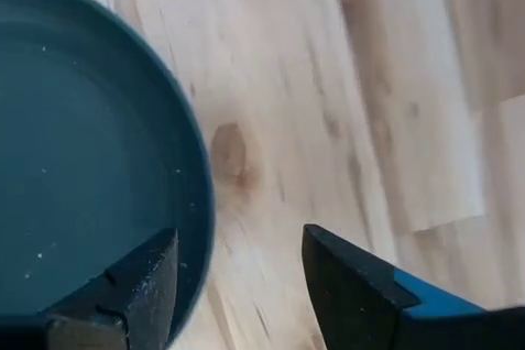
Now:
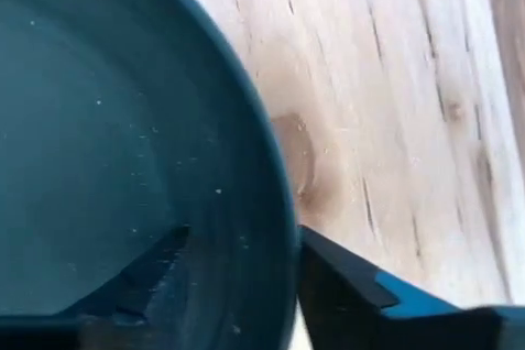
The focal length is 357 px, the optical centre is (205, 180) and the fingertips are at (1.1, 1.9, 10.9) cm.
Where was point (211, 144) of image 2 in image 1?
[175, 141]
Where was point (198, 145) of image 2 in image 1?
[168, 141]
